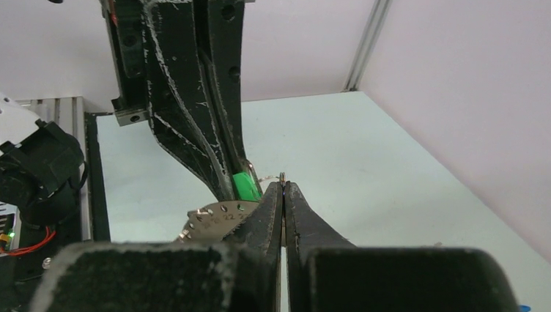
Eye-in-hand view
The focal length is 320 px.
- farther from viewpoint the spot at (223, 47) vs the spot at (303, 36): the spot at (303, 36)
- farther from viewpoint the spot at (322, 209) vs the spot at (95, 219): the spot at (322, 209)
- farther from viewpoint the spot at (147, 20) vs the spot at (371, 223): the spot at (371, 223)
